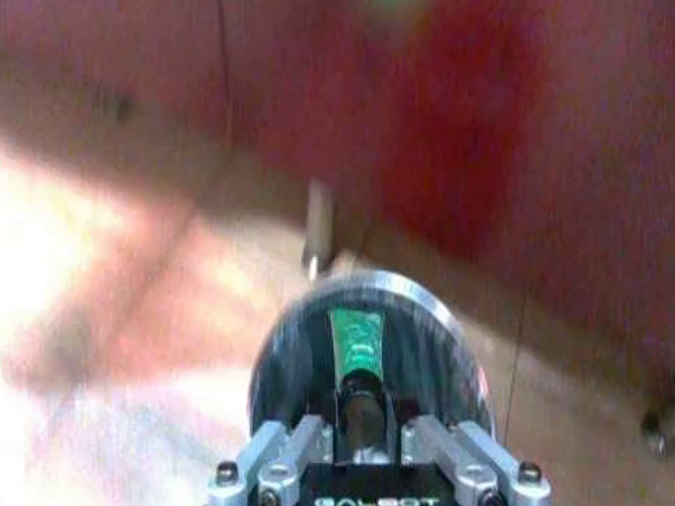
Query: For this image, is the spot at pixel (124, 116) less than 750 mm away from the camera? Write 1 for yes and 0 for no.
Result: 0
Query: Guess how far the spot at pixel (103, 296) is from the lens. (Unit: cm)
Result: 75.3 cm
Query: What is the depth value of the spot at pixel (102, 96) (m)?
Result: 0.974 m
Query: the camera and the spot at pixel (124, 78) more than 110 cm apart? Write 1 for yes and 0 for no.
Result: 0
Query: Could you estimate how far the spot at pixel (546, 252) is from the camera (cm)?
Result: 54.9 cm
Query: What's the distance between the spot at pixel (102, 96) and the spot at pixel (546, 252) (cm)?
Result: 90.7 cm
